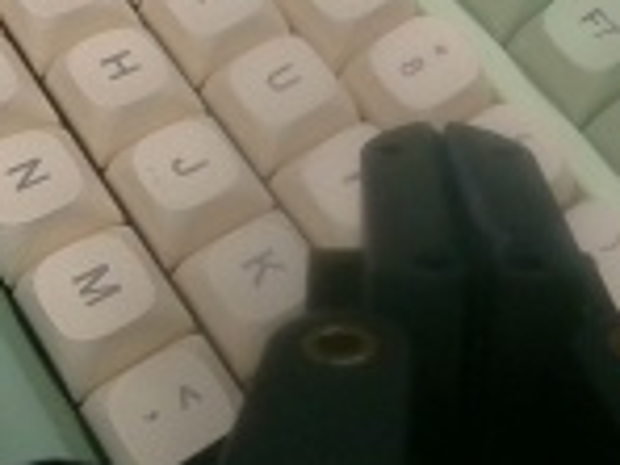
How far do you reckon the surface at column 39, row 165 is from the surface at column 471, row 387 (cm)? Return JSON.
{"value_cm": 7.1}
Say how far the surface at column 60, row 39 is from the surface at column 538, row 18. Use cm. Return JSON.
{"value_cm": 7.3}
Find the distance between the surface at column 60, row 39 and the camera. Use cm. Return JSON.
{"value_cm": 13.6}
